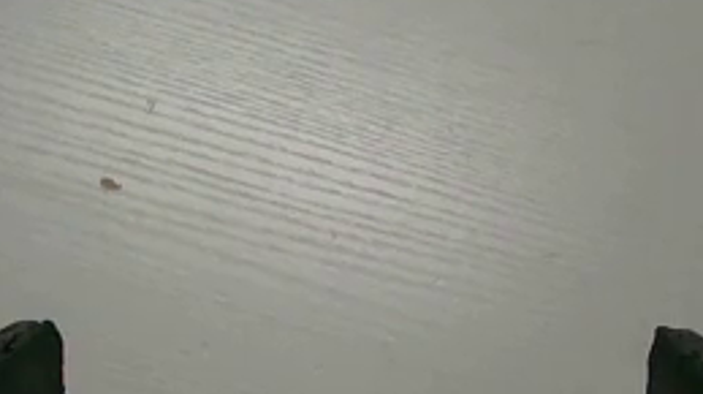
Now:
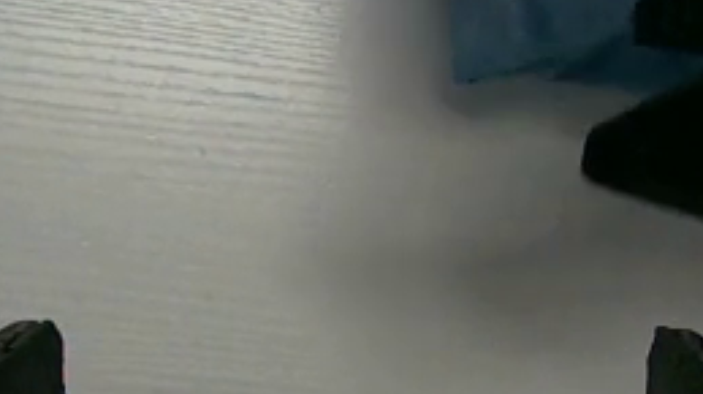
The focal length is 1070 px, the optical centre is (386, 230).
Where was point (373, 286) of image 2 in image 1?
[464, 378]
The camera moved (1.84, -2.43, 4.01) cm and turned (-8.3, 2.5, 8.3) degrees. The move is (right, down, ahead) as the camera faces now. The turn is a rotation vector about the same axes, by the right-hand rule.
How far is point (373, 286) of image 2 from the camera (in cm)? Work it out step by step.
Match in image 1: (464, 378)
Lens distortion: small
With the camera's turn undone = (464, 378) rotated by (8.3, -2.5, -8.3) degrees = (426, 213)
Shift in y = 213 - 286 = -73 px
Pixels from centre = 213 - 230 = -17 px
Depth = (focal length * move down - pixels from centre * move ahead) / shift = (1070 * (-2.43) - (-17) * 4.01) / (-73) = (-2600.1 - (-68.17)) / (-73) = -2531.93 / (-73) = 34.7 cm
